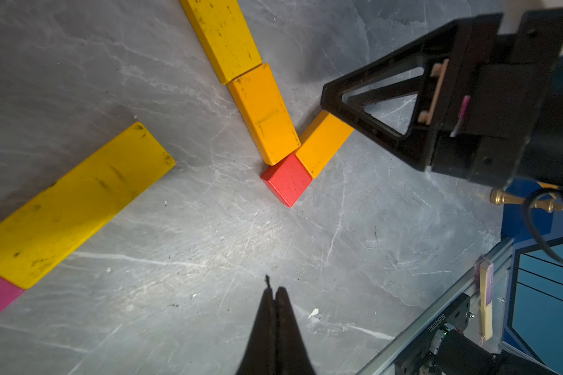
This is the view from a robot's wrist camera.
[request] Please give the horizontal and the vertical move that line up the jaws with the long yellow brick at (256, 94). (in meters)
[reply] Move the gripper 0.014 metres left and 0.067 metres up.
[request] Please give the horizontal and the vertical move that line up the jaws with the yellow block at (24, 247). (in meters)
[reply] Move the gripper 0.121 metres left and 0.012 metres up.
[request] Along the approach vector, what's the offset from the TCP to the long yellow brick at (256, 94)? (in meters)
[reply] 0.093 metres more.
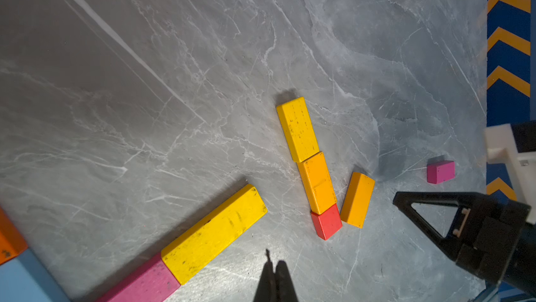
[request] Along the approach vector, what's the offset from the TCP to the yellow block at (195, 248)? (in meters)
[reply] 0.063 metres more.
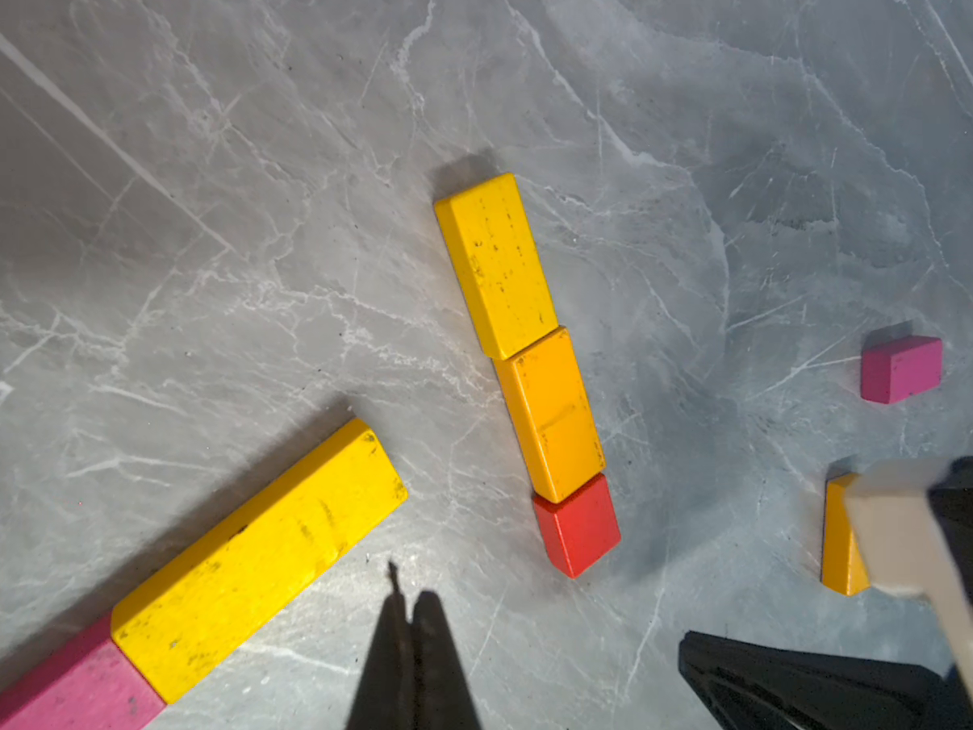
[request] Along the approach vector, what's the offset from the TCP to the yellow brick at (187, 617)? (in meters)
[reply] 0.044 metres more.
